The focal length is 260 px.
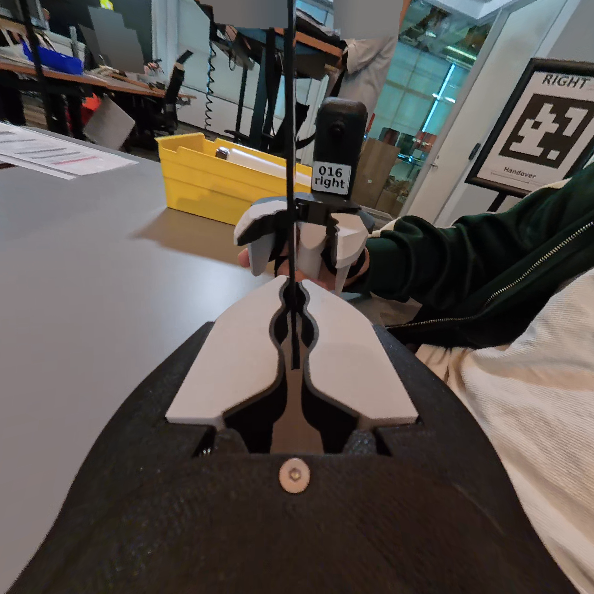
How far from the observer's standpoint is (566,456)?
0.210 meters

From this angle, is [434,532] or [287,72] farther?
[287,72]

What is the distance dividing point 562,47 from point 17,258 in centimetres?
353.8

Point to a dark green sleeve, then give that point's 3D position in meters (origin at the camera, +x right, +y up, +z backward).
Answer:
(476, 257), at (0.251, 0.055, -0.362)

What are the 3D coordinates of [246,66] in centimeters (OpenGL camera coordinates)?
(-39.2, 180.0, -206.0)

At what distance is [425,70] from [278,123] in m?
3.195

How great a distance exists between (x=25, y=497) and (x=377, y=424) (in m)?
0.178

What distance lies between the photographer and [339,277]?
20.2 cm

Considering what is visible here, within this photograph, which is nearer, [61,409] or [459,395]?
[61,409]

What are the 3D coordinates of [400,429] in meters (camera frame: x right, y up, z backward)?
(0.025, -0.032, -0.061)

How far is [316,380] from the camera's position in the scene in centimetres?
7.3

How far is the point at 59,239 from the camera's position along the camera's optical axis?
0.299m

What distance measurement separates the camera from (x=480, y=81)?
115.52 inches

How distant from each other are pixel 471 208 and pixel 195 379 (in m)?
3.276

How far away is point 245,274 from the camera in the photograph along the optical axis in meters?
0.345

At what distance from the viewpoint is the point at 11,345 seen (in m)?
0.186

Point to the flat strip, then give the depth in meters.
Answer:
(290, 123), 0.104 meters

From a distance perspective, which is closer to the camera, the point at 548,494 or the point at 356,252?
the point at 356,252

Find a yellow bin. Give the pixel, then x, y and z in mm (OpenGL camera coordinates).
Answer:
(217, 183), at (-126, 180, -418)

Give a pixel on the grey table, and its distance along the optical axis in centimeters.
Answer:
(73, 257), 28.0 centimeters

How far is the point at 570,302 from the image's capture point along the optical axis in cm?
25.6
